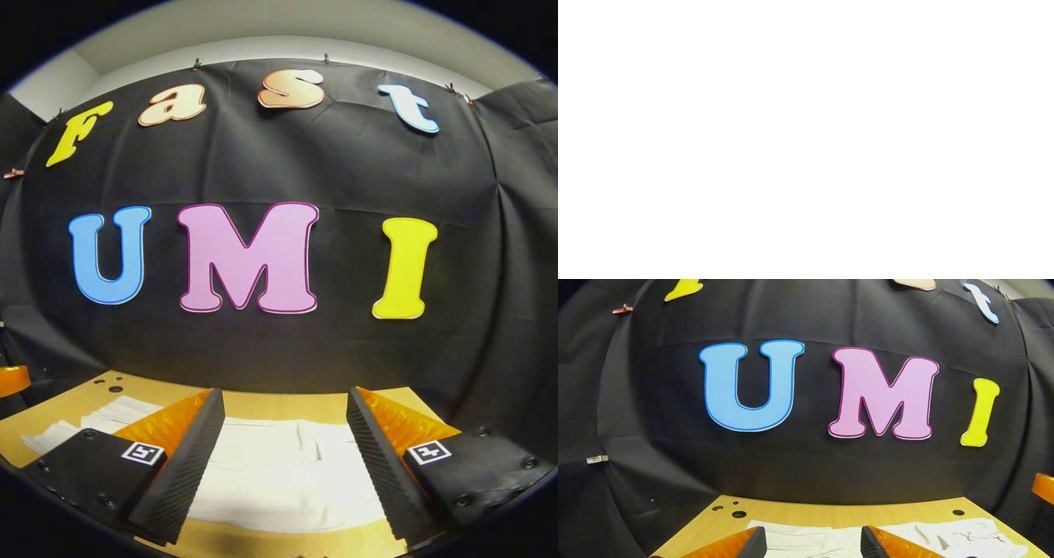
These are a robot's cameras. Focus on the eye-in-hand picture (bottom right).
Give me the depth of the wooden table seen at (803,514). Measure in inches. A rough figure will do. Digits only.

25

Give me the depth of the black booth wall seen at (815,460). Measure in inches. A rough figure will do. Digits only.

24

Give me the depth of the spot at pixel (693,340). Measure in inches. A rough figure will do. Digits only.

23

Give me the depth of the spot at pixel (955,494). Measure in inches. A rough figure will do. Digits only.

24

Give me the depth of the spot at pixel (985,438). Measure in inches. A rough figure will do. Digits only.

21

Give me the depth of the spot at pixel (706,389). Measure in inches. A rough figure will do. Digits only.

23

